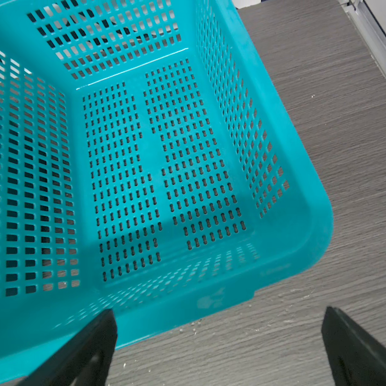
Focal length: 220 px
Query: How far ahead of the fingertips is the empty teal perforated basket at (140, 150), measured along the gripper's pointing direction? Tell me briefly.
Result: 21.1 cm from the fingertips.
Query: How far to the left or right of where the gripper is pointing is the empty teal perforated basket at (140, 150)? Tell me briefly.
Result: Just about 11.2 cm to the left.
